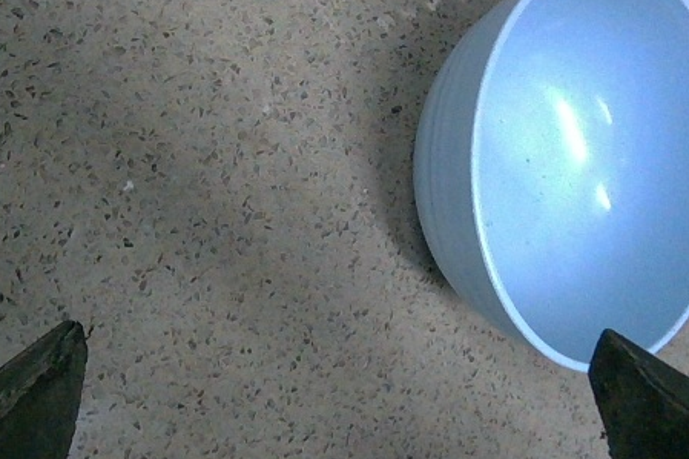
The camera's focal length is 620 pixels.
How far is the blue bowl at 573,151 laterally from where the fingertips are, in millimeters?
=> 113 millimeters to the right
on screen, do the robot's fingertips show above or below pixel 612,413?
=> above
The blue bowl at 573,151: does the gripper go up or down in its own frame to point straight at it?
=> down
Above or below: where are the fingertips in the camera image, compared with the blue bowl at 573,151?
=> below
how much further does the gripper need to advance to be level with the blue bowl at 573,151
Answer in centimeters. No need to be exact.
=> 16 centimeters
